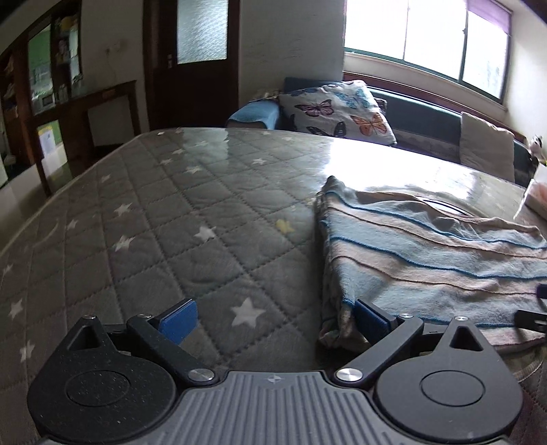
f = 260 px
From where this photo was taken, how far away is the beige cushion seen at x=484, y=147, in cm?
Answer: 134.2 cm
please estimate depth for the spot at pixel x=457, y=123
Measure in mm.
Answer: 1400 mm
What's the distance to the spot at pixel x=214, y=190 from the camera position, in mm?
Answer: 305 mm
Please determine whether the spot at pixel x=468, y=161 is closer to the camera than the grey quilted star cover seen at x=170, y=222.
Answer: no
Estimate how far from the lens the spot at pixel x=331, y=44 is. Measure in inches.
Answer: 54.8 in
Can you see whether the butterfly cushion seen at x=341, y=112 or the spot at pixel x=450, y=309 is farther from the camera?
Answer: the butterfly cushion seen at x=341, y=112
